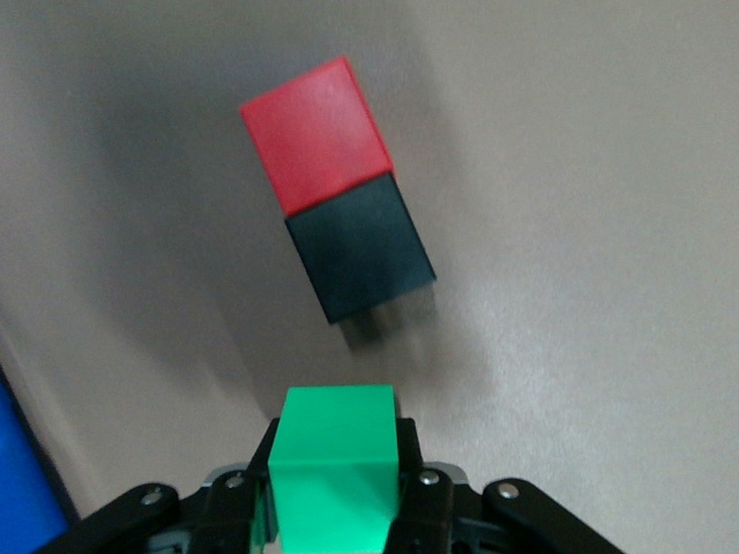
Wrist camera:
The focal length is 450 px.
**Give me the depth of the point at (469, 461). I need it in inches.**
That's 6.6 inches.

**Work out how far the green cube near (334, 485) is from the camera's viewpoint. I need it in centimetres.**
About 11.7 centimetres from the camera.

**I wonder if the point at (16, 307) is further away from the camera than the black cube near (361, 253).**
yes

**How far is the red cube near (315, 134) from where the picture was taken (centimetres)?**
Close to 12.2 centimetres.

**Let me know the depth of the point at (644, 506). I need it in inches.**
Roughly 6.4 inches.

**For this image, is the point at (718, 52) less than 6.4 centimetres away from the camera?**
no

